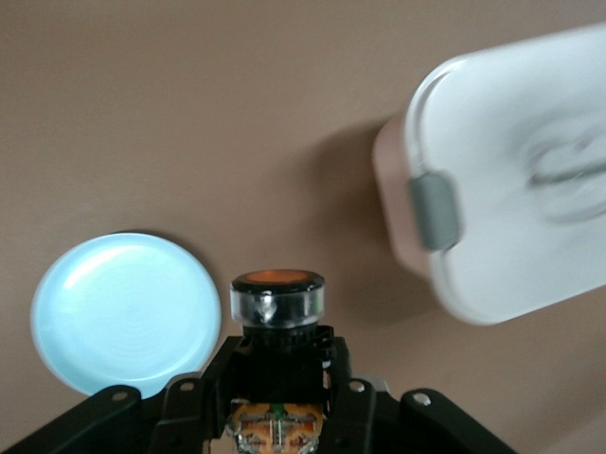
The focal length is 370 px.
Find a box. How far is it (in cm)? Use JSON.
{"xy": [511, 160], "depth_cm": 31.6}
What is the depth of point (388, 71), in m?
0.444
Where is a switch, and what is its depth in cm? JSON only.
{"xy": [277, 290], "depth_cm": 13.1}
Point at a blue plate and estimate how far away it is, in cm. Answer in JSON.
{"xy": [114, 312], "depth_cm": 39.7}
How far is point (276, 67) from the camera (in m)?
0.416
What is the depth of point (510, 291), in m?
0.329
